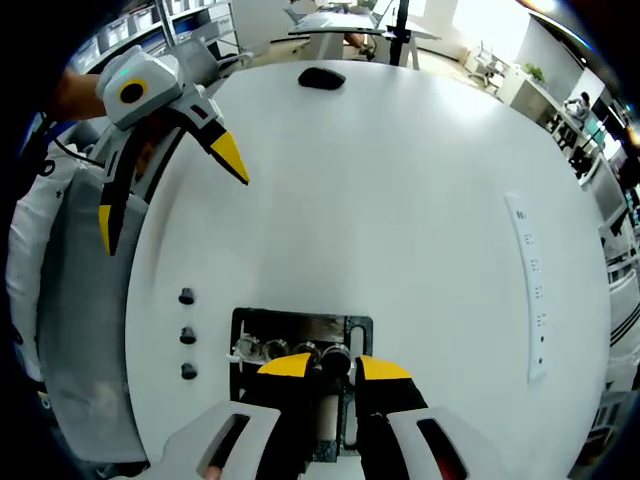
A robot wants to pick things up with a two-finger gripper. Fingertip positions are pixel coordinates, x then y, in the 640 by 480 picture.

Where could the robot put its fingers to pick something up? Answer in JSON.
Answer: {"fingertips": [[173, 335], [208, 336]]}

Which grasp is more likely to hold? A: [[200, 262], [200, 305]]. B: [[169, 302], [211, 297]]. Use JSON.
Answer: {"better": "B", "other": "slips"}

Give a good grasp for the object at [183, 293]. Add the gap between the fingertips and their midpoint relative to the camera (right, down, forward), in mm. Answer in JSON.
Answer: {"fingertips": [[188, 275], [190, 318]], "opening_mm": 49, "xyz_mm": [-157, 45, 196]}

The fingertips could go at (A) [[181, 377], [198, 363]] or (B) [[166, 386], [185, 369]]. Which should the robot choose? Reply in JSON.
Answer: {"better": "A", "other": "finger_hits_object"}

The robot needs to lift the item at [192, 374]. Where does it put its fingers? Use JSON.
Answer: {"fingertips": [[180, 377], [198, 362]]}

